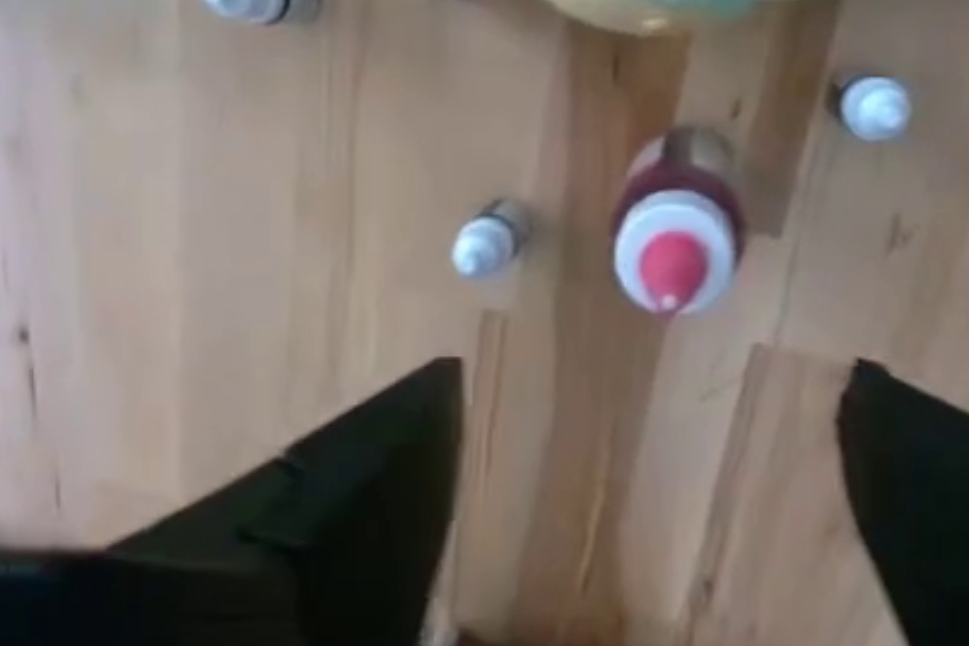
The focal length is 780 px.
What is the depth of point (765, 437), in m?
0.29
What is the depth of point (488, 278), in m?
0.29
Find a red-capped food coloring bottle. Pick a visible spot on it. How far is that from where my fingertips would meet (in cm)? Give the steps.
Where the fingertips would meet: pixel (666, 403), depth ≈ 11.0 cm
Red-capped food coloring bottle: pixel (676, 239), depth ≈ 17.1 cm
Ahead = object depth - fingertip depth = 17.1 - 11.0 = 6.1 cm
Right of the fingertips ≈ 0.8 cm
Down from the fingertips ≈ -2.5 cm
Distance = √(ahead² + right² + down²) = √(6.1² + 0.8² + (-2.5)²) = 6.6 cm
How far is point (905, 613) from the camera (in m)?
0.09
